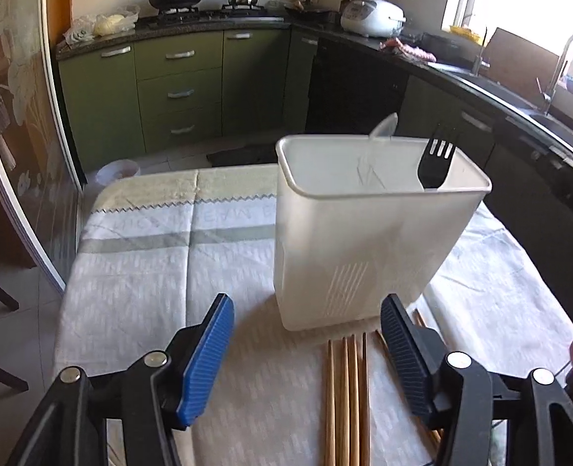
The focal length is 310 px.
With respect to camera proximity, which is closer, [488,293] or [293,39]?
[488,293]

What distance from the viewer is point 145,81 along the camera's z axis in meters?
1.31

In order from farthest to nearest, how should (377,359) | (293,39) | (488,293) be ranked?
(293,39) → (488,293) → (377,359)

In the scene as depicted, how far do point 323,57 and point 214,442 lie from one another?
1.53m

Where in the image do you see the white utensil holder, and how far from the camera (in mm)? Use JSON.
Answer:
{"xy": [359, 248], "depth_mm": 188}

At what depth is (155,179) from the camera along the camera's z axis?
0.41 metres

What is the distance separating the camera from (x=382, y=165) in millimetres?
217

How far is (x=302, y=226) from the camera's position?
0.548 feet

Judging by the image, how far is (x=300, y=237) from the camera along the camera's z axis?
17.5 cm

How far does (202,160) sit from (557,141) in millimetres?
1717

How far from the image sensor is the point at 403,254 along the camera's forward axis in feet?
0.68

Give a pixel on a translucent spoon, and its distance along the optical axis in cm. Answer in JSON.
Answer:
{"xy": [381, 134], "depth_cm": 20.0}

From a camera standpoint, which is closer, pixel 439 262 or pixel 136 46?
pixel 439 262

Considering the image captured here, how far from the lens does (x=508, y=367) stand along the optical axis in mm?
235

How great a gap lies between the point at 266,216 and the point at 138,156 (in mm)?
1532

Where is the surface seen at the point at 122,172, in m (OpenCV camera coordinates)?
(-0.833, -0.295, 1.361)

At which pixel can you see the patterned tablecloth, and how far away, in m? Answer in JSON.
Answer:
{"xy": [150, 248], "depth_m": 0.322}

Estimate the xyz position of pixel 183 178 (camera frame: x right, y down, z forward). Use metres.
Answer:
(-0.149, -0.076, 0.416)

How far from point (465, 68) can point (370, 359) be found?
1.47 m

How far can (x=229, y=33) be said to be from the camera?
1.33 m
